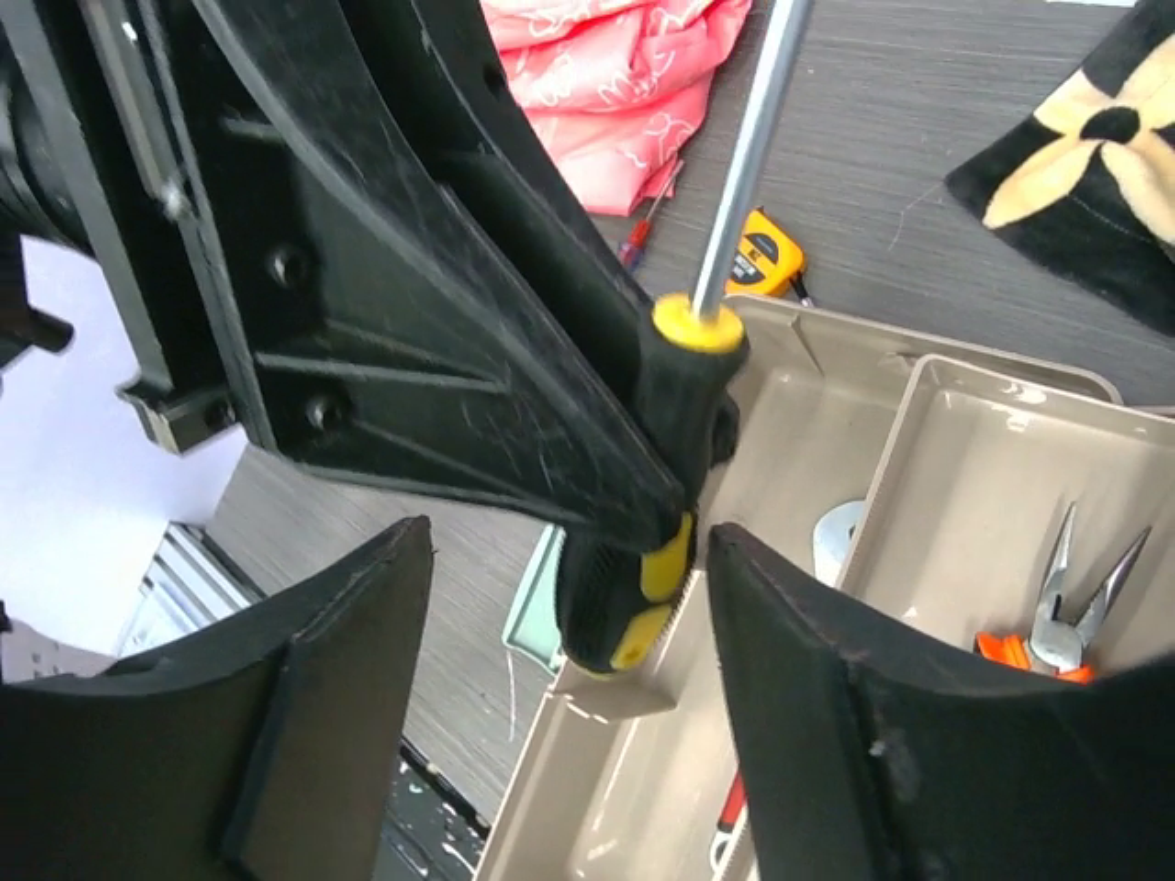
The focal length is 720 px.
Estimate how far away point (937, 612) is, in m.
0.323
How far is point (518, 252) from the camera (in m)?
0.123
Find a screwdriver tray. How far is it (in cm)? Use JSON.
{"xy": [626, 766], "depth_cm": 50.7}
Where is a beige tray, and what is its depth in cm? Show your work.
Pixel: (988, 454)
Edge pixels: (1002, 632), (1066, 394)
Span in the image = √((1066 − 1002)² + (632 − 394)²) = 246 px
True span ≈ 10.4 cm
Distance = focal length × true span ÷ span in the image = 720 × 10.4 ÷ 246 = 30.4 cm
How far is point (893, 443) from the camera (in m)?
0.310
